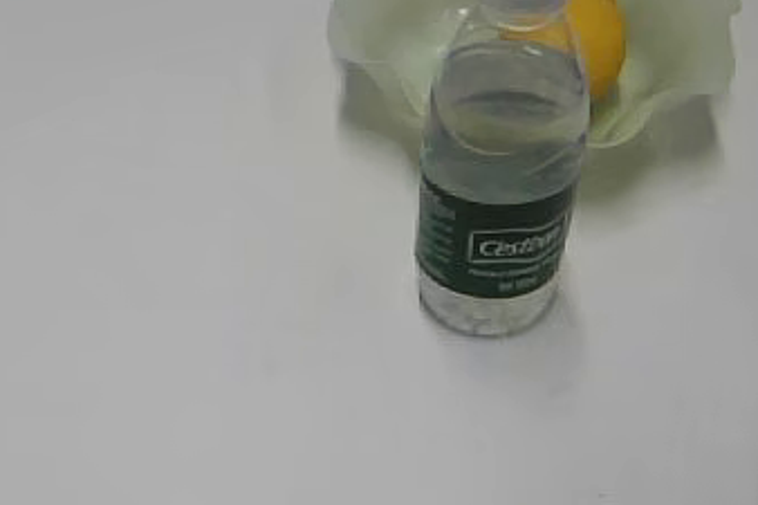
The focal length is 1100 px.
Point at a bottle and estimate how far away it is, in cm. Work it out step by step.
Pixel: (503, 153)
Edge pixels: (430, 113), (585, 140)
Size in pixels = sqrt((585 - 430)^2 + (140 - 113)^2) = 157 px
Physical size: about 5.8 cm
Distance = focal length * physical size / size in pixels = 1100 * 5.8 / 157 = 40.6 cm
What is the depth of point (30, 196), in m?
0.525
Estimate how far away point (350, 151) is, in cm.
55.3
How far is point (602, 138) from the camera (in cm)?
53.1
